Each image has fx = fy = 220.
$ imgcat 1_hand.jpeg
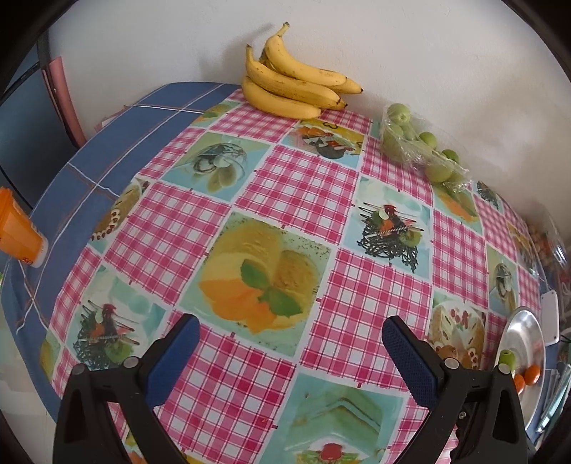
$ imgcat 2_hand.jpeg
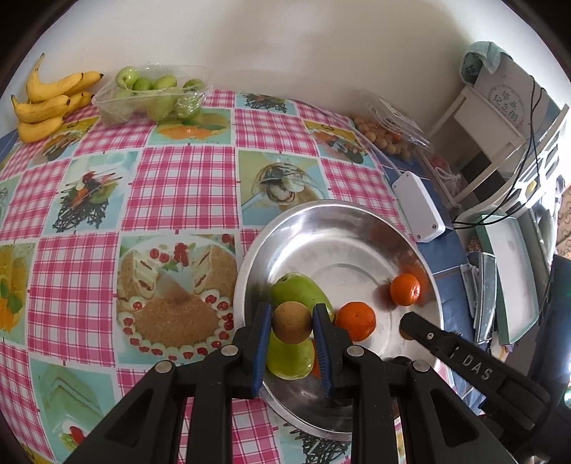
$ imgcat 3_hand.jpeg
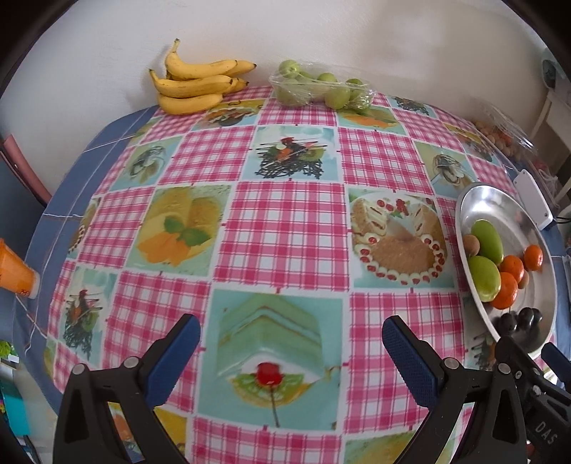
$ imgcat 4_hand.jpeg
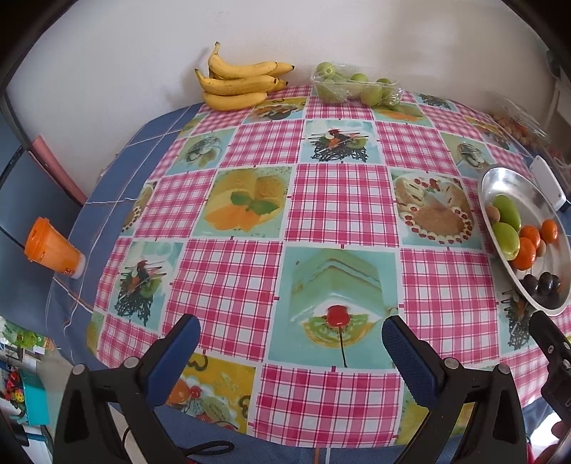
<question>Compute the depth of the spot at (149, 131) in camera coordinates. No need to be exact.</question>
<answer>19 inches</answer>
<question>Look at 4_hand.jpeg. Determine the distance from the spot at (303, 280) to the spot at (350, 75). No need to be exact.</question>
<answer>18 inches</answer>
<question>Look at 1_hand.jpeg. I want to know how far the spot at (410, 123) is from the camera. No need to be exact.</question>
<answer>12 inches</answer>
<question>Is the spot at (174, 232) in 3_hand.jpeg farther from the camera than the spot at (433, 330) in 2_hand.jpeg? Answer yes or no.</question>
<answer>yes</answer>
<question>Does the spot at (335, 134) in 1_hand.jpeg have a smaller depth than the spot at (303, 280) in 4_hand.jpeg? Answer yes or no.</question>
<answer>no</answer>
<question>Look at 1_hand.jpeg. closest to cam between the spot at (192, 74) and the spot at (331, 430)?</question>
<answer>the spot at (331, 430)</answer>
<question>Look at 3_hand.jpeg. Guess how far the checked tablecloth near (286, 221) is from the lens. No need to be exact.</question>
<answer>8 inches</answer>
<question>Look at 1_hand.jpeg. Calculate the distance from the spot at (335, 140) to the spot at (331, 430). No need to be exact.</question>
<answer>15 inches</answer>
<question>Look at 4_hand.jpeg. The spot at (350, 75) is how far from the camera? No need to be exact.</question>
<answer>14 inches</answer>
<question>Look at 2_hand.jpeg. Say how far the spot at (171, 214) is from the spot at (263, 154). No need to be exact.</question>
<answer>6 inches</answer>
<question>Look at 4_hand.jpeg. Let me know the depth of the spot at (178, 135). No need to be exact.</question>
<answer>16 inches</answer>
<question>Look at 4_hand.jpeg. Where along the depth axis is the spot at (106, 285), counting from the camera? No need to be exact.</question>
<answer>10 inches</answer>
